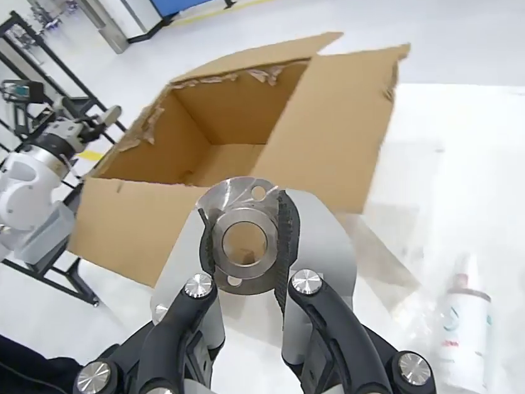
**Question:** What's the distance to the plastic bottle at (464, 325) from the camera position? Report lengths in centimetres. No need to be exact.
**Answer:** Roughly 27 cm

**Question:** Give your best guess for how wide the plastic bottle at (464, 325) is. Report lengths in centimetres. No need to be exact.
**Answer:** Roughly 4 cm

